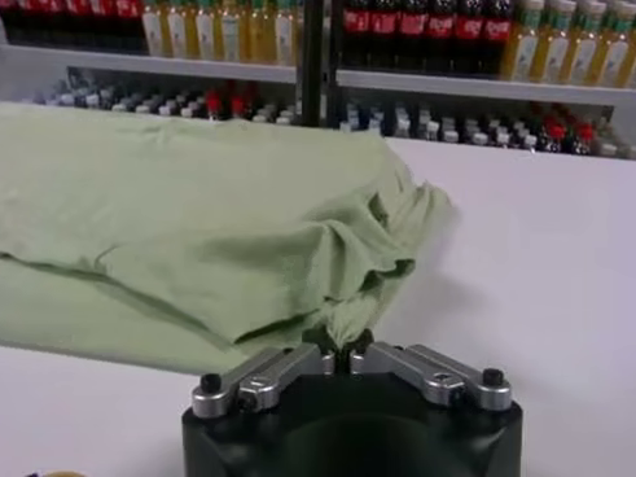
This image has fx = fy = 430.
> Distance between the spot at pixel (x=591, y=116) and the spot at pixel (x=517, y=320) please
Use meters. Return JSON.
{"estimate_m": 1.314}
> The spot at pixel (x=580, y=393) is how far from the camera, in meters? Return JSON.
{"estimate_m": 0.240}
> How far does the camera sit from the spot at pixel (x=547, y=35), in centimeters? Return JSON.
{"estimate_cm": 108.5}
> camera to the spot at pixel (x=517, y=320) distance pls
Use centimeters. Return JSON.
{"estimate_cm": 28.3}
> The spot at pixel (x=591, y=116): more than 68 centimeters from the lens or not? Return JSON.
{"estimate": true}
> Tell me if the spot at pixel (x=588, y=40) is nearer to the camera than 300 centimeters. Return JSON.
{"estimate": true}
